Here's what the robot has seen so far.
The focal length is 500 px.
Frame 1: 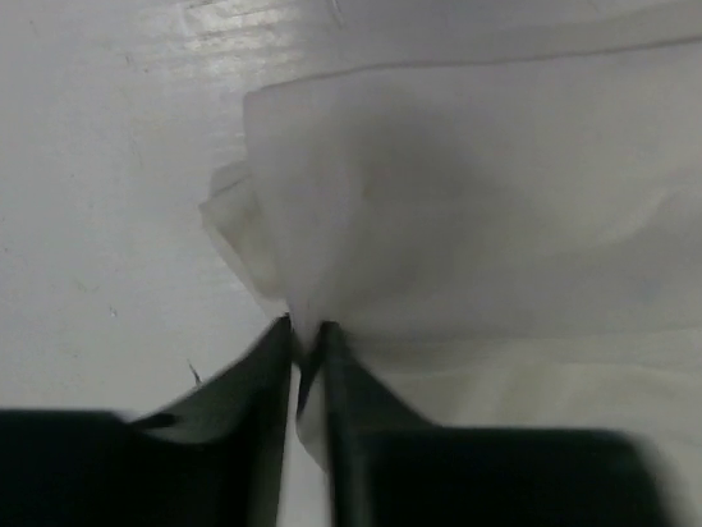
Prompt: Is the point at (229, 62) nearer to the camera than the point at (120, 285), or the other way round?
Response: the point at (229, 62)

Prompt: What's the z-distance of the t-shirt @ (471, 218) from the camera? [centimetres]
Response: 16.7 centimeters

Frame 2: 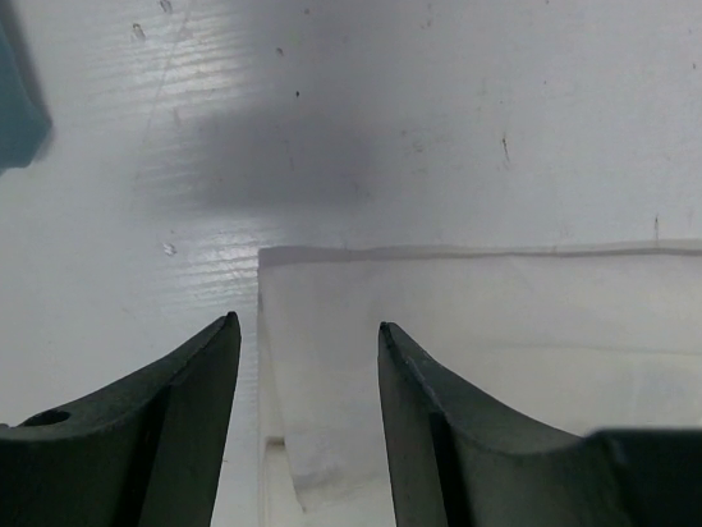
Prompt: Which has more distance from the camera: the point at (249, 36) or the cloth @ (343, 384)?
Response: the cloth @ (343, 384)

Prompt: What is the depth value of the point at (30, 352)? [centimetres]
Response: 21.0 centimeters

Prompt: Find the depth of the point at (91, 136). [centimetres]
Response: 18.1 centimeters

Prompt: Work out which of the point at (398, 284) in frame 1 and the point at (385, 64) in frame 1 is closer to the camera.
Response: the point at (385, 64) in frame 1

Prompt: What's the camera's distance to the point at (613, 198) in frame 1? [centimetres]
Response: 16.4 centimeters

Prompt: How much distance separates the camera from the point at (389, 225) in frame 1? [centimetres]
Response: 16.7 centimeters

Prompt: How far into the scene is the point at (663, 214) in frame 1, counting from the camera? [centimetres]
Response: 16.6 centimeters

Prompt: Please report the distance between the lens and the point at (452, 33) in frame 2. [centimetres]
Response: 18.7 centimeters

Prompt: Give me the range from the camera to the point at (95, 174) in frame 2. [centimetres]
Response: 18.6 centimeters

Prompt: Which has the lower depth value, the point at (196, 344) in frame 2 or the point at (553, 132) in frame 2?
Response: the point at (196, 344) in frame 2

